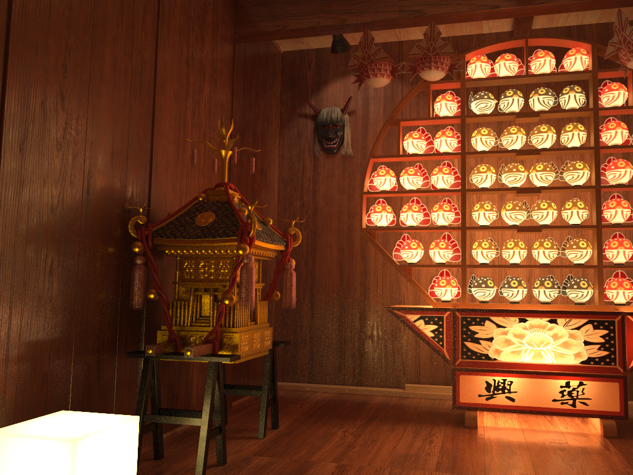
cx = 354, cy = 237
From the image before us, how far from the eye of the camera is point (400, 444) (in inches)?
100

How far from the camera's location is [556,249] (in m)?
3.06

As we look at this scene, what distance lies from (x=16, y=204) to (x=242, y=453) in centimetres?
135

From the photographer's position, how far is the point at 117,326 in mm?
2285

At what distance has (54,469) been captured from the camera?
1434 millimetres

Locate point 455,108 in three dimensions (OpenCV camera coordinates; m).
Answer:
(0.60, -0.77, 3.27)

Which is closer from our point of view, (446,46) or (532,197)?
(446,46)

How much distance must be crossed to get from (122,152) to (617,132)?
2541mm

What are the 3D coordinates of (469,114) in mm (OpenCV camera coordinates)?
(807, -868, 3844)

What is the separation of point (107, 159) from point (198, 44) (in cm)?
105

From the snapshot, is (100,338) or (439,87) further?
(439,87)

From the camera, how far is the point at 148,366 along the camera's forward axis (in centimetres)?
220

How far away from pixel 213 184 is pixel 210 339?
1.15 meters

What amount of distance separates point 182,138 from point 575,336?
2.28m

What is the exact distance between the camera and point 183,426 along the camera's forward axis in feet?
9.08

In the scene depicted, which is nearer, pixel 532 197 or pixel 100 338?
pixel 100 338

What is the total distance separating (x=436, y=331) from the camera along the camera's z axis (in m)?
3.02

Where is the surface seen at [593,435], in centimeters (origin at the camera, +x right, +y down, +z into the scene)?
(120, 100, 275)

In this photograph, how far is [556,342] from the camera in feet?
9.43

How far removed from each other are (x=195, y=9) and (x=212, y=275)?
59.6 inches

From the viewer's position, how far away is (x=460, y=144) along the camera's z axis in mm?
3213

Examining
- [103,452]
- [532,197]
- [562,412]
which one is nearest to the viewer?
[103,452]

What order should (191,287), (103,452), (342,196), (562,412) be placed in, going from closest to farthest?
(103,452), (191,287), (562,412), (342,196)
